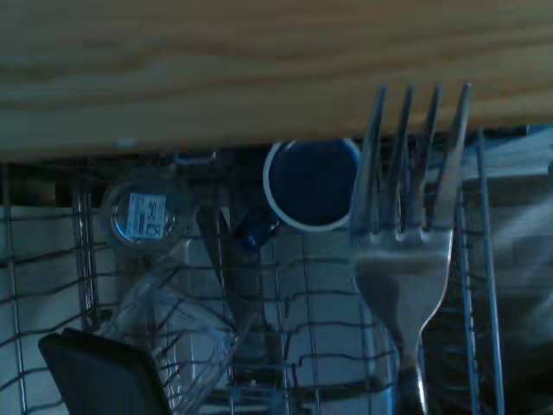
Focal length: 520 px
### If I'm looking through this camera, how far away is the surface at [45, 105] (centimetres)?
23.8 cm

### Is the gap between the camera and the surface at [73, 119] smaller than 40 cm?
yep

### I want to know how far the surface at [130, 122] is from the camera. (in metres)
0.237 m

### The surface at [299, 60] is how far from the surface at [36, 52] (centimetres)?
12.0 cm

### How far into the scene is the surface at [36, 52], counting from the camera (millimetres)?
238 mm

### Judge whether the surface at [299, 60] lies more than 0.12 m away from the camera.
yep

